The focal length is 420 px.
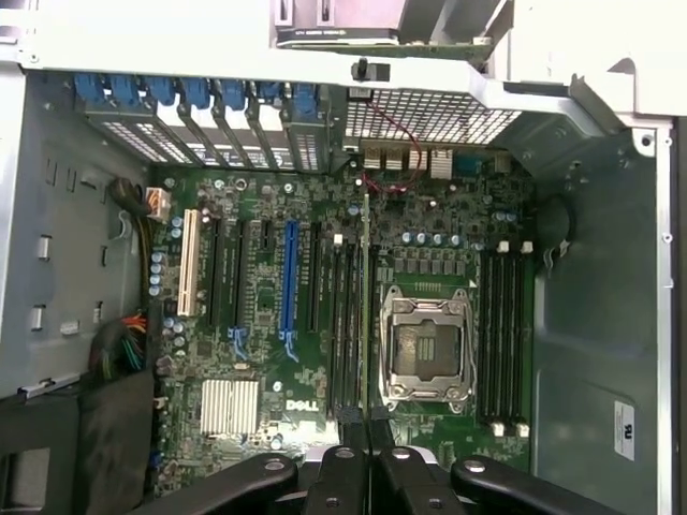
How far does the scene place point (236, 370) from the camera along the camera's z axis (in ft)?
1.131

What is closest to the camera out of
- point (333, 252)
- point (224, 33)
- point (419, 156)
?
point (419, 156)

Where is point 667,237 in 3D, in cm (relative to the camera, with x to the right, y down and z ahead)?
(16.5, -1.3, 21.2)

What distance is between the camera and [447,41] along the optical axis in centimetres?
38.5

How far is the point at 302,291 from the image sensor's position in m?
0.351

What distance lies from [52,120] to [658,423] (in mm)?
354

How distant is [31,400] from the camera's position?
0.216 metres

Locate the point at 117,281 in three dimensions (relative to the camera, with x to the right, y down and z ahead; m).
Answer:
(-0.166, 0.014, 0.311)

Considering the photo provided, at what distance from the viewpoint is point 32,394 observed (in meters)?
0.220

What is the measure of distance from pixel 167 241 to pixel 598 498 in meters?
0.354

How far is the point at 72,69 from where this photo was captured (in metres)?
0.207

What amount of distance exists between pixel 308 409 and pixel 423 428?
96 millimetres

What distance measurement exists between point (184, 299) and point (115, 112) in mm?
148

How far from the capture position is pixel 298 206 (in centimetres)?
35.7

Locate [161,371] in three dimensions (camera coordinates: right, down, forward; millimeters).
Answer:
(-144, 87, 334)

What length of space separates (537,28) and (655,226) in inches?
5.54

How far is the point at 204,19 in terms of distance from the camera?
15.07 inches

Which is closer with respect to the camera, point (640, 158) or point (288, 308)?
point (640, 158)

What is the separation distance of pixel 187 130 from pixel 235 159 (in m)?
0.060

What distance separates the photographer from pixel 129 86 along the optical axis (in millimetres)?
234

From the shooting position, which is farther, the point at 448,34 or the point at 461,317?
the point at 448,34

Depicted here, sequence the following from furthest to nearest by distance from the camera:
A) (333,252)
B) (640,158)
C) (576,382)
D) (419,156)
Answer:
(333,252)
(419,156)
(576,382)
(640,158)

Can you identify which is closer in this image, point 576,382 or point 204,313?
point 576,382
